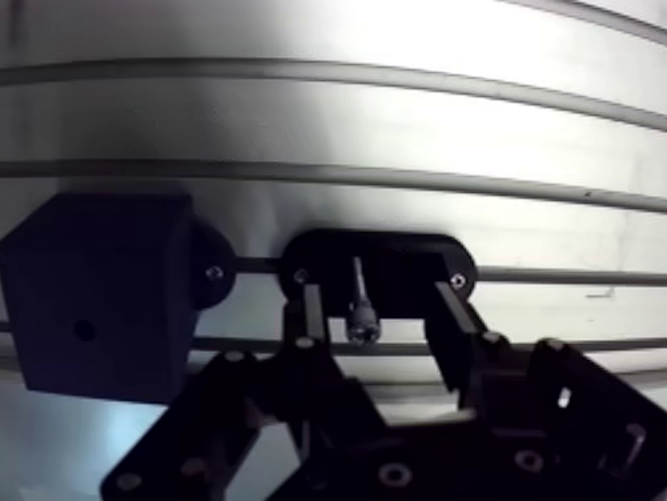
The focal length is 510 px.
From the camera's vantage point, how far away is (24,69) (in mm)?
213

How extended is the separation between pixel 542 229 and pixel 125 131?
0.23 metres

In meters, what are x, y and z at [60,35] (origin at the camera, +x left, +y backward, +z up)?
(0.129, -0.205, 0.105)

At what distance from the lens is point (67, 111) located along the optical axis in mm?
220

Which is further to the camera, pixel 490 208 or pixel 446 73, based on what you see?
pixel 490 208

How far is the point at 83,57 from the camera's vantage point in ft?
0.69

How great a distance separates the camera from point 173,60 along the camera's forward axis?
0.22 meters

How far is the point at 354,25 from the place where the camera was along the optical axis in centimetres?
21.9

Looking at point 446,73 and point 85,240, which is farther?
point 446,73

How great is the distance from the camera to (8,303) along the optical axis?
0.18 metres

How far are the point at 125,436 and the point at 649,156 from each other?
0.36 metres

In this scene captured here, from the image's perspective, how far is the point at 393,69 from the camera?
23.5 centimetres

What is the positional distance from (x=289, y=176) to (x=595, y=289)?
0.650 ft

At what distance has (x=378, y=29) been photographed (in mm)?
221

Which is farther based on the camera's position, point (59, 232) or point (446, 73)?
point (446, 73)

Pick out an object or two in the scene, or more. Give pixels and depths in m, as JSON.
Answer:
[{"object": "black oval holder", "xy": [405, 260], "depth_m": 0.254}, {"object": "dark block", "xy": [99, 313], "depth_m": 0.189}, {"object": "small silver bolt", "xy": [361, 305], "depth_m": 0.224}]

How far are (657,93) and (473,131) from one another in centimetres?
12.2

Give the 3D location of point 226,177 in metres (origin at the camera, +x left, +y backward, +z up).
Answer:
(0.052, -0.245, 0.036)
